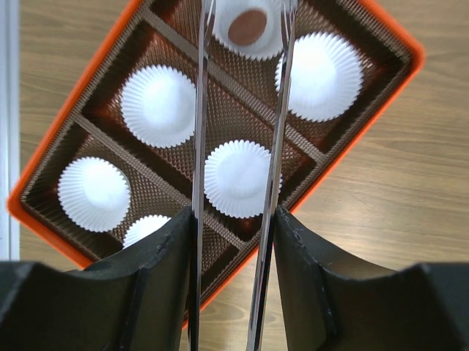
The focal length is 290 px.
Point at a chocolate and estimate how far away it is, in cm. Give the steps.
Location: (246, 29)
Edge pixels: (237, 17), (258, 37)
Span in pixels = √((258 - 237)² + (37 - 17)²) = 29 px
Real span ≈ 2.4 cm
Distance from the camera = focal length × real span / span in pixels = 290 × 2.4 / 29 = 24.0 cm
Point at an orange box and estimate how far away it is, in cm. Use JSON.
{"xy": [45, 232], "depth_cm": 26.0}
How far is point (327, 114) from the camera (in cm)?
24.2
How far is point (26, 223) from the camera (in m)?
0.253
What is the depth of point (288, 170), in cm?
27.0
